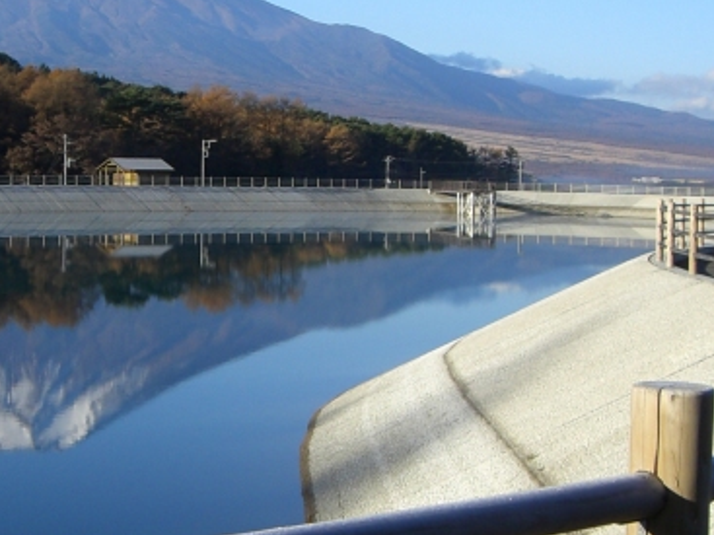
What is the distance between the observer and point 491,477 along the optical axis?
13045mm

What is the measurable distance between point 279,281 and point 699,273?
19442 millimetres

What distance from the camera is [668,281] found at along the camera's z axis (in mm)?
21438

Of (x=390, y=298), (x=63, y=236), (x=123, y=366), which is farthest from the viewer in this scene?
(x=63, y=236)

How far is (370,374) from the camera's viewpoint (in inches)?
906

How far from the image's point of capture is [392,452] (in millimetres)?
15527

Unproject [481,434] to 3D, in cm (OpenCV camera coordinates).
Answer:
(130, 177, 1480)

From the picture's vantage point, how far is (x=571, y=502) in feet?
6.22

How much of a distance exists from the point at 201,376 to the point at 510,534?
21768 mm

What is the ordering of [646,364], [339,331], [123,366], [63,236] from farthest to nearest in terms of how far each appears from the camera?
[63,236], [339,331], [123,366], [646,364]

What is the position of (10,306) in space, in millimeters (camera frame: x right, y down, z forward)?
(-8357, 945, 32678)

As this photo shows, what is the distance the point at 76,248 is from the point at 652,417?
50856 millimetres

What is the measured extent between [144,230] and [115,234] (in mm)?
4260

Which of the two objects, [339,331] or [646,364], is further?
[339,331]

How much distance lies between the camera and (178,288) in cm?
3716

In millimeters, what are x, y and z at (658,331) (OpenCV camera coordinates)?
(3654, 785, 17364)

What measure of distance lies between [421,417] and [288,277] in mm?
24807

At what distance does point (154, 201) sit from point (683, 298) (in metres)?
61.1

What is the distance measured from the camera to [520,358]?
18.4 metres

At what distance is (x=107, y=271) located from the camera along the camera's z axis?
137 ft

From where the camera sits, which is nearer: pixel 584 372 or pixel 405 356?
pixel 584 372

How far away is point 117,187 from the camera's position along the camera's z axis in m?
78.1

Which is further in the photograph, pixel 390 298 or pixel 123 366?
pixel 390 298
